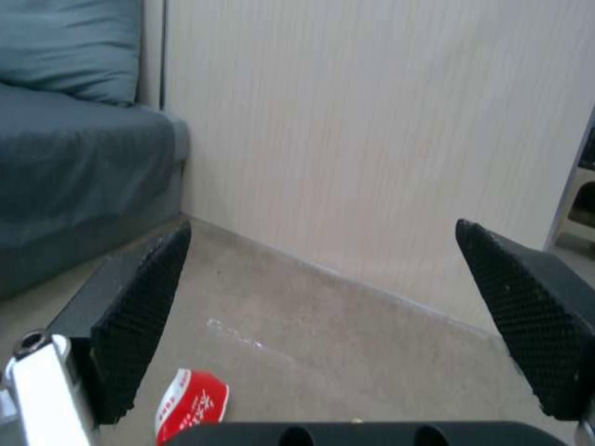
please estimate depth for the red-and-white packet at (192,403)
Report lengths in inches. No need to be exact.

19in

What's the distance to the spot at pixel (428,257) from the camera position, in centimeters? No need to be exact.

97cm

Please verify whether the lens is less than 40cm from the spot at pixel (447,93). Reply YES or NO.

NO

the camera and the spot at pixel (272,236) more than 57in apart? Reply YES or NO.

NO

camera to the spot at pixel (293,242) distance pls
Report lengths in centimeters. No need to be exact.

110cm

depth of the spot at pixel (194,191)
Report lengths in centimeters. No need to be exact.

117cm

